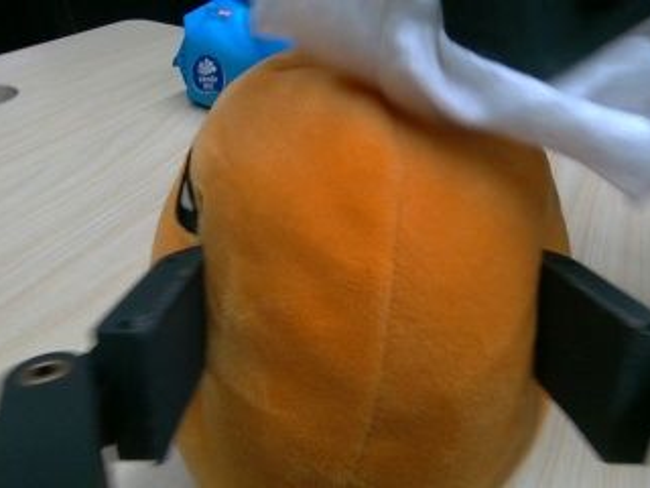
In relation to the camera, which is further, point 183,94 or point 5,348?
point 183,94

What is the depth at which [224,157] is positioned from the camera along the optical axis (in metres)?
0.078

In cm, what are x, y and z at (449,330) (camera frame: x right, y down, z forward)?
(2.0, 1.4, 6.9)

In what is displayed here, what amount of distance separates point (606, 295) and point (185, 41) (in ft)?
1.128

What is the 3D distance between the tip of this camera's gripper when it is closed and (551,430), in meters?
0.113

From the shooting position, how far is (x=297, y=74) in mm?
77

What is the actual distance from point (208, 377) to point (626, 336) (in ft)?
0.230

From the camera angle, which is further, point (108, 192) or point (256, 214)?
point (108, 192)

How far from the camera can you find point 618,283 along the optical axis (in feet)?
0.749

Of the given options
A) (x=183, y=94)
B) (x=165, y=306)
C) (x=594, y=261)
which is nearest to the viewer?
(x=165, y=306)

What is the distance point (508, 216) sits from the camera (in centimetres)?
7.5

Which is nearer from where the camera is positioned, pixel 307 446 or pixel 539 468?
pixel 307 446

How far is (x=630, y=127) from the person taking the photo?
6.7 cm

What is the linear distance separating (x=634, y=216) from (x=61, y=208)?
13.70 inches

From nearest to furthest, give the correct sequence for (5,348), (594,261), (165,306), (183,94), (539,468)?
(165,306) → (539,468) → (5,348) → (594,261) → (183,94)

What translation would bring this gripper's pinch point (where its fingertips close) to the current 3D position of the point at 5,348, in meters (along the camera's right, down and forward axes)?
(-0.143, 0.036, 0.069)

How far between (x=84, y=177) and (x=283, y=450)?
265 millimetres

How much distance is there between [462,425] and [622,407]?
25 millimetres

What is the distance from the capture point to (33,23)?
1.405 m

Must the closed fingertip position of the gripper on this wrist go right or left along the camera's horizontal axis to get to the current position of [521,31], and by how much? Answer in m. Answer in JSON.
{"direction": "right", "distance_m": 0.018}

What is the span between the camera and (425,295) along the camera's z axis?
68 millimetres

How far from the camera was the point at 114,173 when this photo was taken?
0.284m

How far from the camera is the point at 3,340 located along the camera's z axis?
0.185m

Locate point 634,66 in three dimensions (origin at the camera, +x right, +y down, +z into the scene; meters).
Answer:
(0.050, -0.029, 0.071)

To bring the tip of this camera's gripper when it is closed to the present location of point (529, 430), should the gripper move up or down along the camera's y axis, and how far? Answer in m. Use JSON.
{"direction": "down", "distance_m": 0.030}

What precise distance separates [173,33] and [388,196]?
0.540 m

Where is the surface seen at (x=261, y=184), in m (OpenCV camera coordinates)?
(-0.011, -0.010, 0.073)
